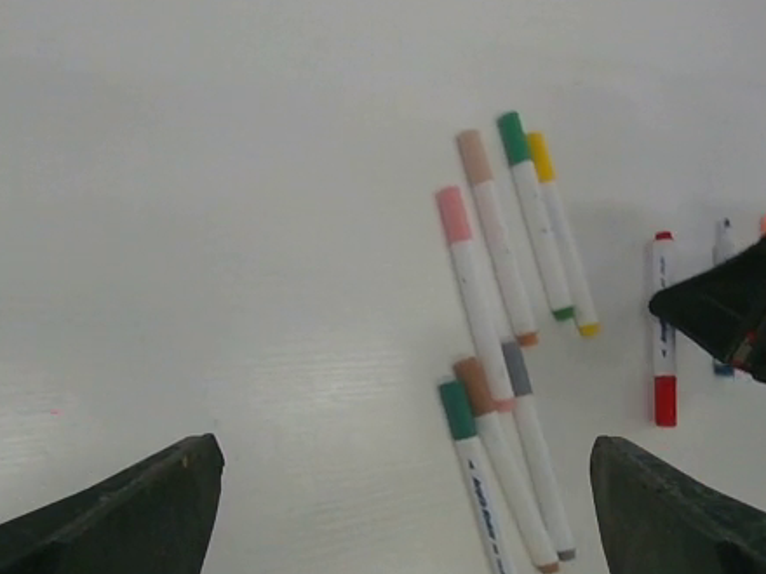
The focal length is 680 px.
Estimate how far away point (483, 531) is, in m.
0.343
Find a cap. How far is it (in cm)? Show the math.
Location: (509, 124)
Edges: (507, 114), (521, 163)
Apparent size = √((521 - 507)² + (163 - 114)²) = 51 px
True size ≈ 2.9 cm
Distance from the camera = focal length × true size / apparent size = 680 × 2.9 / 51 = 38.7 cm
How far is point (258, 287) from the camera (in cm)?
30.6
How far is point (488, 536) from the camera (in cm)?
34.3
